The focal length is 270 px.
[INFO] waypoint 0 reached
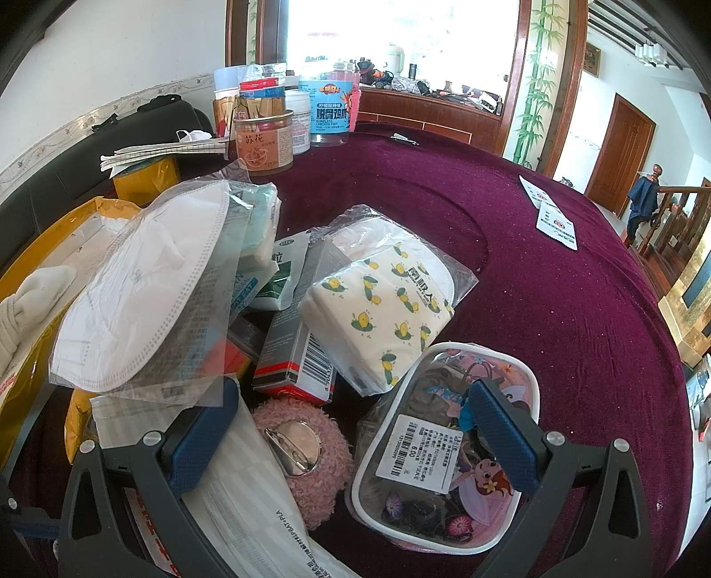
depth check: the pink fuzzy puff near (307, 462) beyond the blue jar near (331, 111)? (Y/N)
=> N.
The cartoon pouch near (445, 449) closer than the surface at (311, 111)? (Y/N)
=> Y.
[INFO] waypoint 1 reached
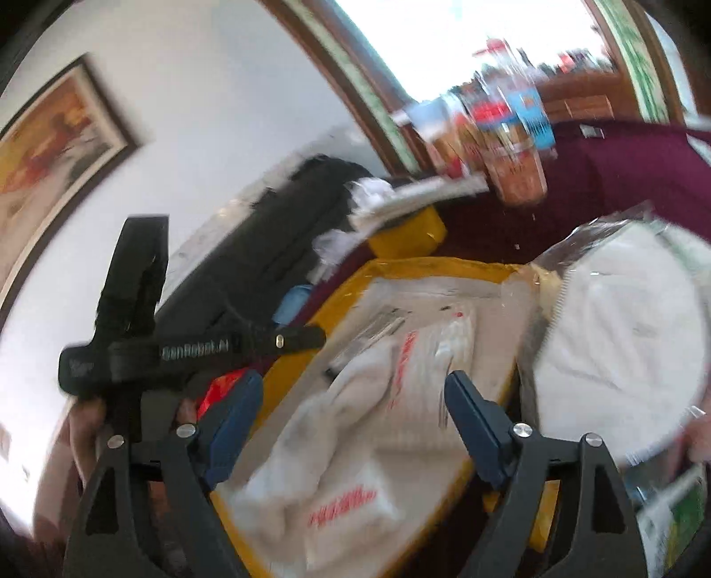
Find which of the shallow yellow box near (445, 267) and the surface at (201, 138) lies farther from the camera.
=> The surface at (201, 138).
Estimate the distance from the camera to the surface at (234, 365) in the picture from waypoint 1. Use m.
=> 0.116 metres.
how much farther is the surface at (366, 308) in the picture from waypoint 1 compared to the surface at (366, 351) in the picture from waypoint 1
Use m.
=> 0.081 metres.
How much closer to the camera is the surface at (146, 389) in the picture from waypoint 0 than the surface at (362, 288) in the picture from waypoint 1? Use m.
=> 0.220 metres.
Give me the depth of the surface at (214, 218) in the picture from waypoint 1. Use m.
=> 1.202 metres.
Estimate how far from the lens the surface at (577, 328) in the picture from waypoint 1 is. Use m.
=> 0.108 metres.
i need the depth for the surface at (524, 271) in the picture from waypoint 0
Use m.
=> 0.223 metres.
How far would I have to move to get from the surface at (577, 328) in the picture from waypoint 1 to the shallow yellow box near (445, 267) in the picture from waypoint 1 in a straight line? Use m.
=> 0.152 metres.
